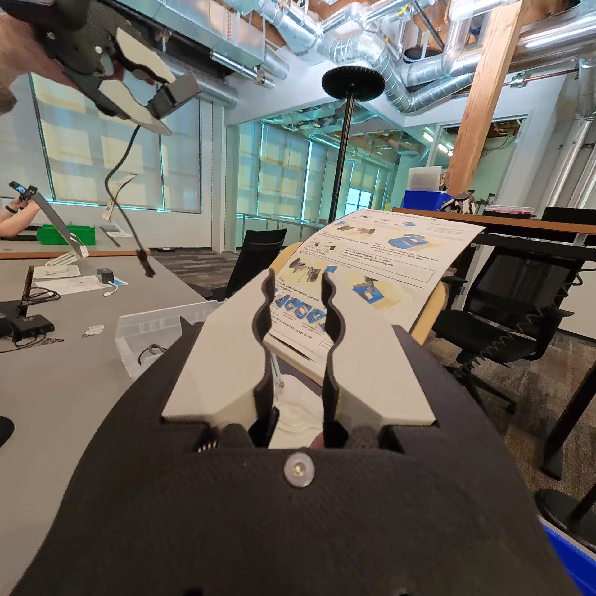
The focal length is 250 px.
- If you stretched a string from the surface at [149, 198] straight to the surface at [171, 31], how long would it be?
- 2.38 metres
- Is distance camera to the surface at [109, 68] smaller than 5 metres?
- yes
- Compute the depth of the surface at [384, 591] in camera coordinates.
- 0.04 metres
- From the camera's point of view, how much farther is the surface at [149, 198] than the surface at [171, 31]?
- 1.28 metres
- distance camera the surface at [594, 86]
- 2.26 metres
